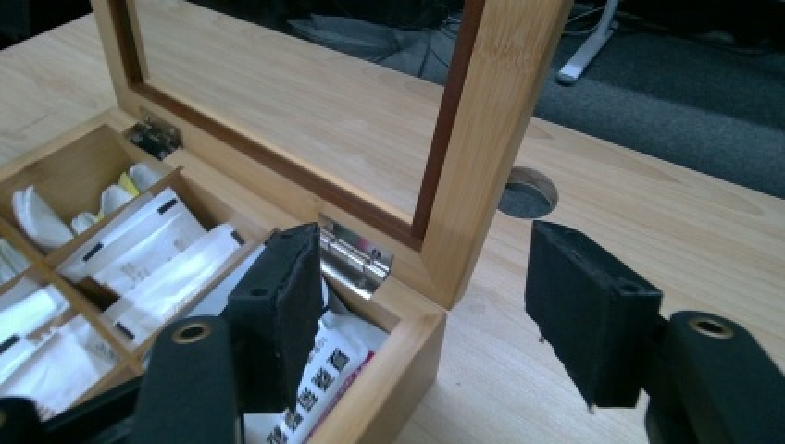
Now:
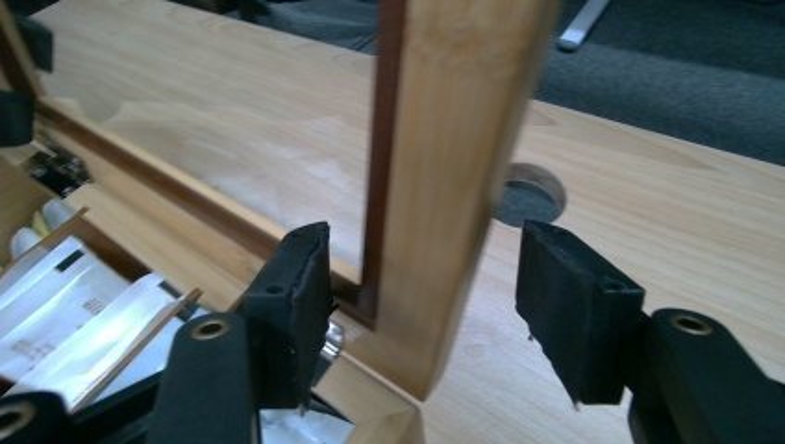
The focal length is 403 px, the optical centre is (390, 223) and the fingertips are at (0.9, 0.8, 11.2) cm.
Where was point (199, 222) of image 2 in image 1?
[281, 177]
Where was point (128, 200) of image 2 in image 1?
[217, 162]
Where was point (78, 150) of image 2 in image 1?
[177, 122]
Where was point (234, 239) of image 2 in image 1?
[311, 190]
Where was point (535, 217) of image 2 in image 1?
[536, 213]
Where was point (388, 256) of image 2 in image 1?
[433, 212]
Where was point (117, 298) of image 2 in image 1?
[197, 242]
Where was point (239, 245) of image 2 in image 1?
[315, 194]
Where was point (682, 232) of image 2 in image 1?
[650, 229]
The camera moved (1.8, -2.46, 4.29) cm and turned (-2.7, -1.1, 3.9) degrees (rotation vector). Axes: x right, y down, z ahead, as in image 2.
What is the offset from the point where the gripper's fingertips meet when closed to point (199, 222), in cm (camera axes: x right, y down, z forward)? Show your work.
Same point in image 1: (281, 177)
Lens distortion: small
Without the rotation = (281, 177) rotated by (2.7, 1.1, -3.9) degrees = (285, 165)
Parallax in x = 285 − 199 = 86 px
Pixels from centre = 285 − 390 = -105 px
Depth = (focal length × move right − pixels from centre × move ahead) ÷ parallax = (403 × 1.8 − (-105) × 4.29) ÷ 86 = (725.4 − (-450.45)) ÷ 86 = 1175.85 ÷ 86 = 13.7 cm
Right of the camera = (x − centre x) × depth ÷ focal length = (199 − 390) × 13.7 ÷ 403 = -6.5 cm
Down from the camera = (y − centre y) × depth ÷ focal length = (222 − 223) × 13.7 ÷ 403 = 0.0 cm
Offset = (right, down, depth) − fingertips = (-6.5, 0.0, 13.7) − (0.9, 0.8, 11.2) = (-7.4, -0.8, 2.5) cm
Would closing now pinch that exact spot? no
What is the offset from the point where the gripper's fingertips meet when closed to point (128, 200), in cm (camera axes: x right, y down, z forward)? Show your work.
Same point in image 1: (217, 162)
Lens distortion: small
Without the rotation = (217, 162) rotated by (2.7, 1.1, -3.9) degrees = (220, 155)
Parallax in x = 220 − 128 = 92 px
Pixels from centre = 220 − 390 = -170 px
Depth = (focal length × move right − pixels from centre × move ahead) ÷ parallax = (403 × 1.8 − (-170) × 4.29) ÷ 92 = (725.4 − (-729.3)) ÷ 92 = 1454.7 ÷ 92 = 15.8 cm
Right of the camera = (x − centre x) × depth ÷ focal length = (128 − 390) × 15.8 ÷ 403 = -10.3 cm
Down from the camera = (y − centre y) × depth ÷ focal length = (200 − 223) × 15.8 ÷ 403 = -0.9 cm
Offset = (right, down, depth) − fingertips = (-10.3, -0.9, 15.8) − (0.9, 0.8, 11.2) = (-11.2, -1.7, 4.6) cm
Would closing now pinch that exact spot? no
